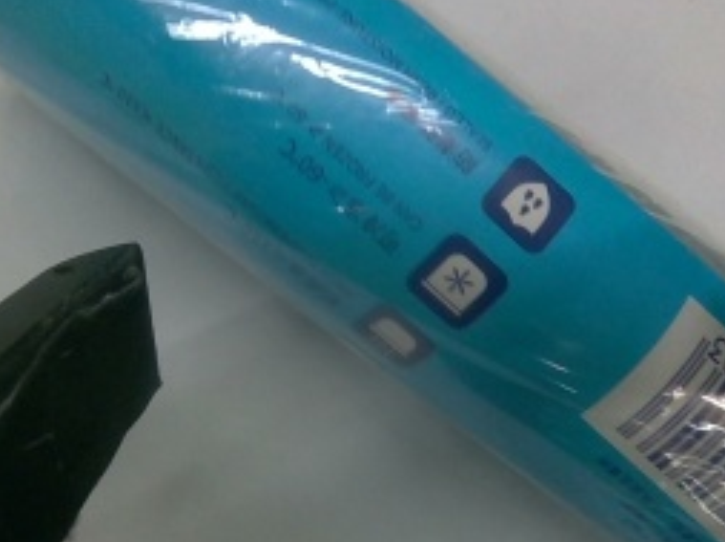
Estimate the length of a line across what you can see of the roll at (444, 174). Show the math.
Real size ≈ 5.1 cm
Endpoints: (324, 328), (510, 92)
Size in the image = √((510 - 324)² + (328 - 92)²) = 300 px
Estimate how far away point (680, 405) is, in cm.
9.8
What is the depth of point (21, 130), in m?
0.132
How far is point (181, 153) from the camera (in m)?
0.098
